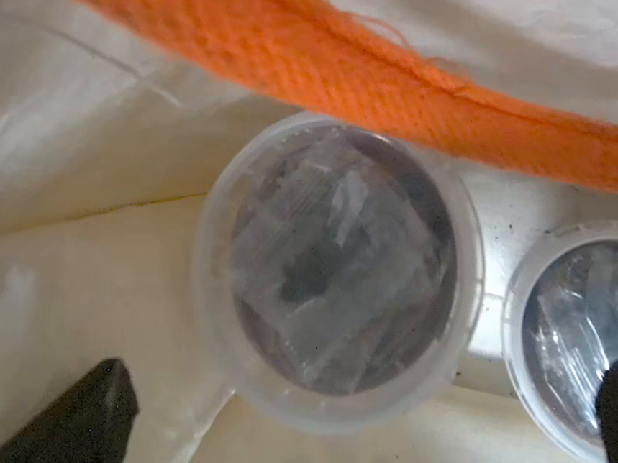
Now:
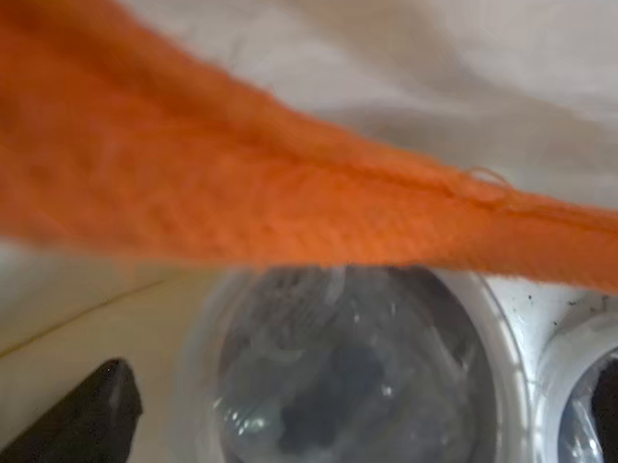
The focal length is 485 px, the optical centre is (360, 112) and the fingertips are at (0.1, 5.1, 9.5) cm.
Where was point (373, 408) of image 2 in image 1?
[357, 264]
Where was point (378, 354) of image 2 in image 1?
[361, 222]
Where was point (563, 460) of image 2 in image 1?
[527, 346]
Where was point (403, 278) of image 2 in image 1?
[384, 163]
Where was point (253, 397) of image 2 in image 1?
[260, 258]
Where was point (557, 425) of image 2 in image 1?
[521, 315]
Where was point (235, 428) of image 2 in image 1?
[245, 281]
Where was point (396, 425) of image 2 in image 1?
[375, 277]
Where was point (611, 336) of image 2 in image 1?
[572, 239]
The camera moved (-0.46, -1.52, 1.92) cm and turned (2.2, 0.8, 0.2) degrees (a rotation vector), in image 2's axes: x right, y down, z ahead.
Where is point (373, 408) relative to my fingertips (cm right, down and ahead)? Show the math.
In image 1: (357, 264)
Lens distortion: small
Without the rotation = (357, 264) rotated by (-2.2, -0.8, -0.2) degrees = (351, 285)
Parallax in y = 285 - 408 = -123 px
Pixels from centre = 285 - 112 = 173 px
Depth = (focal length * move down - pixels from centre * move ahead) / parallax = (485 * (-1.52) - 173 * 1.92) / (-123) = (-737.2 - 332.16) / (-123) = -1069.36 / (-123) = 8.7 cm
Right of the camera ≈ 0.2 cm
Down from the camera ≈ 5.0 cm
From the fingertips = (right, down, depth) - fingertips = (0.2, 5.0, 8.7) - (0.1, 5.1, 9.5) = (0.1, -0.1, -0.8) cm
Is that point where the fingertips would close? yes
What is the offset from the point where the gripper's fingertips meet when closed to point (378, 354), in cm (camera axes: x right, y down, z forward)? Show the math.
In image 1: (361, 222)
Lens distortion: small
Without the rotation = (361, 222) rotated by (-2.2, -0.8, -0.2) degrees = (355, 242)
Parallax in y = 242 - 354 = -112 px
Pixels from centre = 242 - 112 = 130 px
Depth = (focal length * move down - pixels from centre * move ahead) / parallax = (485 * (-1.52) - 130 * 1.92) / (-112) = (-737.2 - 249.6) / (-112) = -986.8 / (-112) = 8.8 cm
Right of the camera ≈ 0.3 cm
Down from the camera ≈ 4.1 cm
From the fingertips = (right, down, depth) - fingertips = (0.3, 4.1, 8.8) - (0.1, 5.1, 9.5) = (0.2, -1.0, -0.7) cm
Is that point where the fingertips would close? maybe
